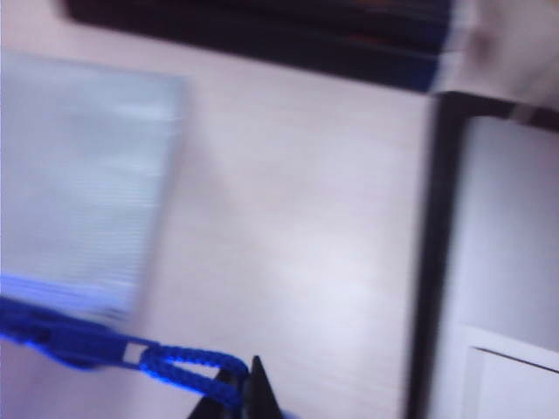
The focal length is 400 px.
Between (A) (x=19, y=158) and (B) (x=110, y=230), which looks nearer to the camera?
(B) (x=110, y=230)

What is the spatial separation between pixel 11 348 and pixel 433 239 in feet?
0.71

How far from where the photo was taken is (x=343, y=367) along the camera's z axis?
194mm

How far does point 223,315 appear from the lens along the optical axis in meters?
0.20

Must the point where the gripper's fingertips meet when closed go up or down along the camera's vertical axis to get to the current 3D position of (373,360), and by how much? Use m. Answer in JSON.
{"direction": "down", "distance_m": 0.037}

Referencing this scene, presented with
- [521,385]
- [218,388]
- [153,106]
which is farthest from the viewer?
[153,106]

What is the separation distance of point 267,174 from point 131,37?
0.523 ft

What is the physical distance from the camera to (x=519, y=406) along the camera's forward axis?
0.17 m

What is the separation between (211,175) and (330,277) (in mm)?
95

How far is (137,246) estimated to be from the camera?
217mm

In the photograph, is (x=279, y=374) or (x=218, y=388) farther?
(x=279, y=374)

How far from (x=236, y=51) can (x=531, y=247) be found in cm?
22.8

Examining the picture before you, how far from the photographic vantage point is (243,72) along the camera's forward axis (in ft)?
0.94

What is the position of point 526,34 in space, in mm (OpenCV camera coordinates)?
(149, -107, 245)

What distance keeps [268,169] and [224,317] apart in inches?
3.71

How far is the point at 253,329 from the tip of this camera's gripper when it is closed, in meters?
0.11

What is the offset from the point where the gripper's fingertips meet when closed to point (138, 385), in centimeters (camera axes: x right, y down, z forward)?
(-5.8, 4.5, 8.8)

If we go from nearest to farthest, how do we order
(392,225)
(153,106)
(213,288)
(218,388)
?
(218,388)
(213,288)
(392,225)
(153,106)

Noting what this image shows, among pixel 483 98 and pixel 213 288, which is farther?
pixel 483 98

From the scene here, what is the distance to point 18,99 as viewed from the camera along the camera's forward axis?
0.26 m

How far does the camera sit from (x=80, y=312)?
0.20m

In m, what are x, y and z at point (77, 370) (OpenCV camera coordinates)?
(-0.096, 0.075, 0.185)

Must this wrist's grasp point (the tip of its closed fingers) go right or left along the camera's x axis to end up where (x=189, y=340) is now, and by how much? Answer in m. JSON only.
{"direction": "left", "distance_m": 0.038}

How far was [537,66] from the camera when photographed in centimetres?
25.2

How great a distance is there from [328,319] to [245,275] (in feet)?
0.16

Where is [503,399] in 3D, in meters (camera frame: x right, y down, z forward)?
(0.092, 0.081, 0.168)

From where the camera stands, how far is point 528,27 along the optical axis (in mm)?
241
